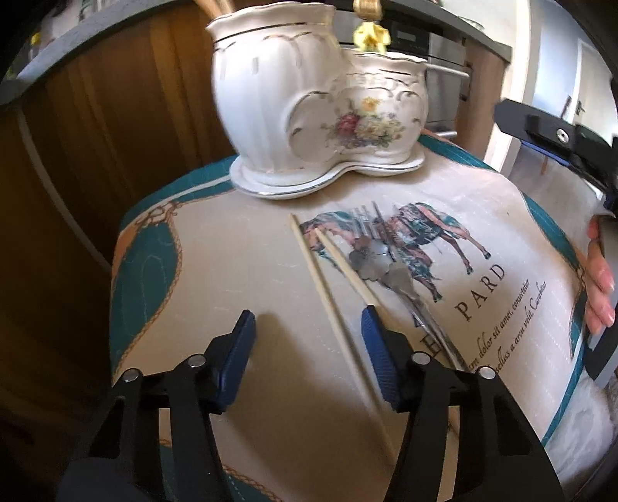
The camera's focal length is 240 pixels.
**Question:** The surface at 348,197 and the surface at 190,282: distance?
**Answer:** 140 mm

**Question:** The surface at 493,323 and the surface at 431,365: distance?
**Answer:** 88 mm

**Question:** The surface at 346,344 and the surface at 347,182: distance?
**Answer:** 145 mm

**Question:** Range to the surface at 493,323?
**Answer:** 114 mm

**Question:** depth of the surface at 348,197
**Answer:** 194 mm

